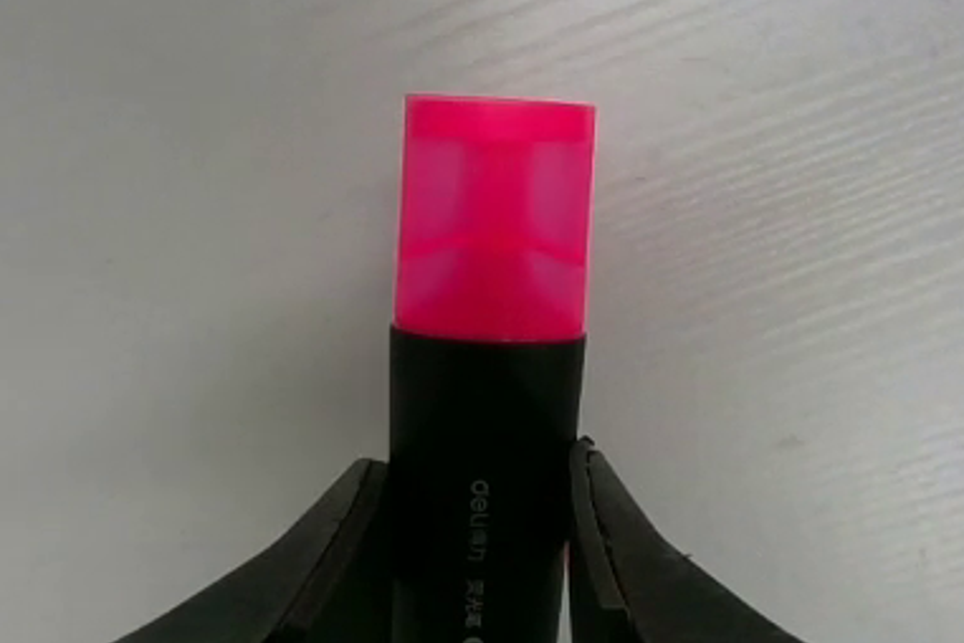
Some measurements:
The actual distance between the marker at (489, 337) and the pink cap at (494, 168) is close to two centimetres.
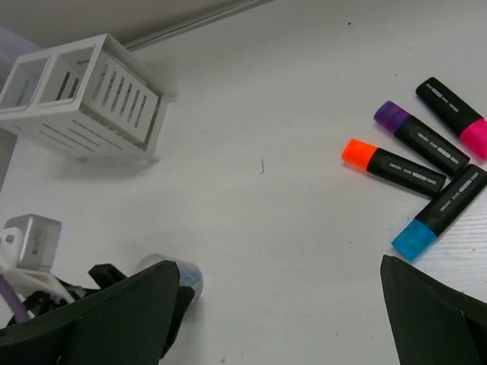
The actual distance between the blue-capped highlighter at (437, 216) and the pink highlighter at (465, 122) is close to ten centimetres.
